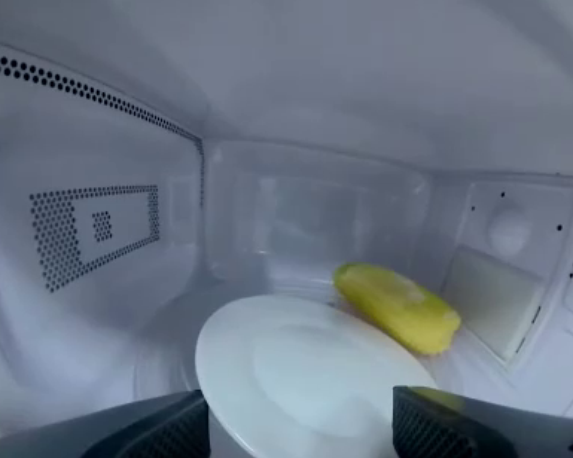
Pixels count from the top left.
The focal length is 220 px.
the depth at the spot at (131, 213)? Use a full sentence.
The distance from the camera to the spot at (131, 213) is 0.17 meters.
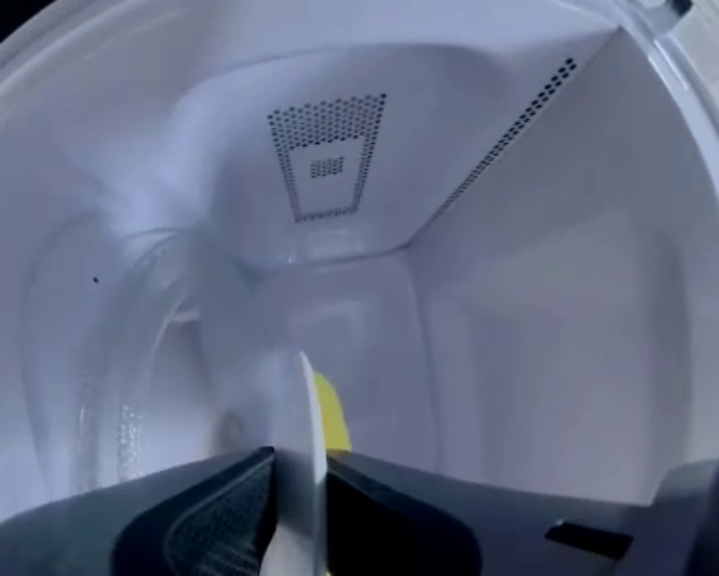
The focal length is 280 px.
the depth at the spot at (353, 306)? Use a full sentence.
The distance from the camera to the spot at (353, 306) is 0.32 meters.
